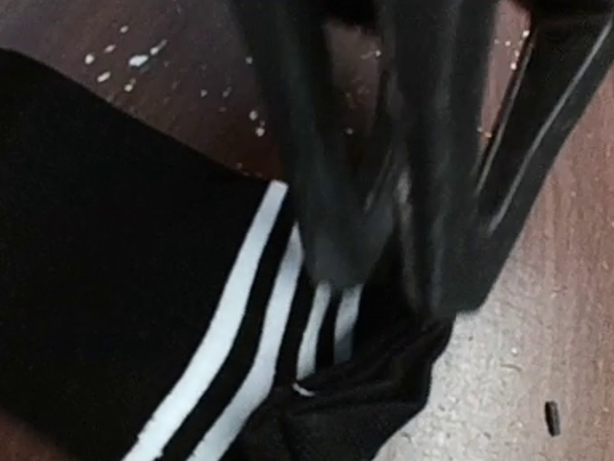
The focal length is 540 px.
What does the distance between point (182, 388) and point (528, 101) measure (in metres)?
0.088

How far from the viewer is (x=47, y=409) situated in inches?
3.89

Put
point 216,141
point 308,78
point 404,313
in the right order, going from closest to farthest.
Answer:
point 308,78 → point 404,313 → point 216,141

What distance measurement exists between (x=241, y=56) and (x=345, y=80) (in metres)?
0.033

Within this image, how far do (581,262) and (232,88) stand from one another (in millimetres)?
112

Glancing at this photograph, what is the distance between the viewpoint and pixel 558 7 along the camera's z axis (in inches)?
3.44

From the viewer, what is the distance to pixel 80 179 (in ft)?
0.413

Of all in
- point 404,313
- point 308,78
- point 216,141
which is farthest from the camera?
point 216,141

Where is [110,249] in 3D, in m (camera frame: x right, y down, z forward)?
(-0.045, 0.005, 0.118)

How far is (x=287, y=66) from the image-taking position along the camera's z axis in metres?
0.092

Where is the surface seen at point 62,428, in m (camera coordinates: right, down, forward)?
(-0.050, 0.041, 0.097)

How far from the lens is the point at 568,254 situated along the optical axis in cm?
13.9

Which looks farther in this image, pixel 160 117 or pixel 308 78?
pixel 160 117

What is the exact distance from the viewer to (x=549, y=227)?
0.143m

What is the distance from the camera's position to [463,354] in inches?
4.73

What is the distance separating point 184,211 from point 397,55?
2.86 inches

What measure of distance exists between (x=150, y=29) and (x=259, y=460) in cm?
13.2

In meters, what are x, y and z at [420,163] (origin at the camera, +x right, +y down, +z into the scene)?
(0.016, -0.009, 0.072)

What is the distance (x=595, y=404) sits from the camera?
0.387ft

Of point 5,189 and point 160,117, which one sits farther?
point 160,117

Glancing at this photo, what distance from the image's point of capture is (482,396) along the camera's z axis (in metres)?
0.116

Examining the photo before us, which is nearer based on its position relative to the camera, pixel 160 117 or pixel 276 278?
pixel 276 278
